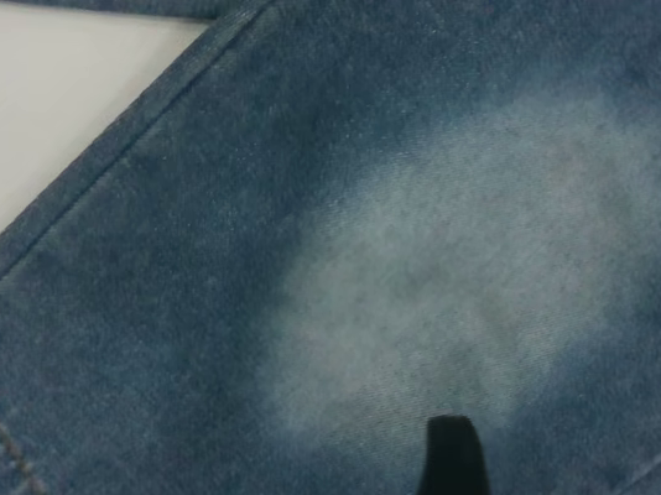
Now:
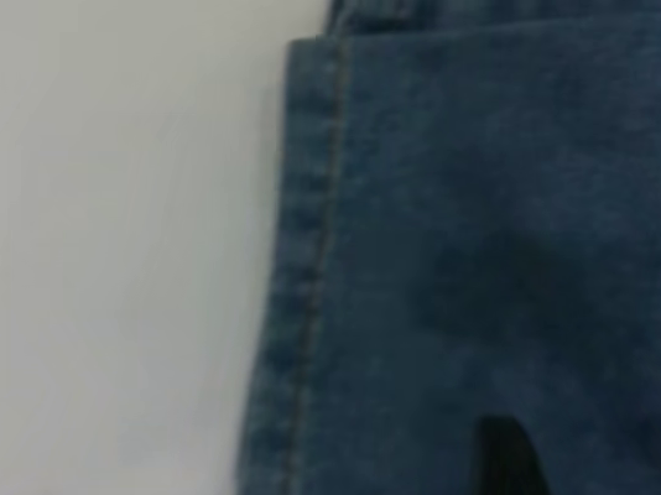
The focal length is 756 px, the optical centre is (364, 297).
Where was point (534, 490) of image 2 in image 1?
on the gripper
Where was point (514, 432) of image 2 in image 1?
on the gripper
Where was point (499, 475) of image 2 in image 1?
on the gripper
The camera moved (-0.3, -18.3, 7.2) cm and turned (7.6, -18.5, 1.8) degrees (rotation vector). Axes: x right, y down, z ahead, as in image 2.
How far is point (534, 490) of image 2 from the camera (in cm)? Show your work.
In image 1: it moves with the camera, so can't triangulate
Depth by eye ≈ 10.1 cm
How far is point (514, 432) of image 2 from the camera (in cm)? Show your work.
In image 1: it moves with the camera, so can't triangulate
Depth by eye ≈ 11.9 cm
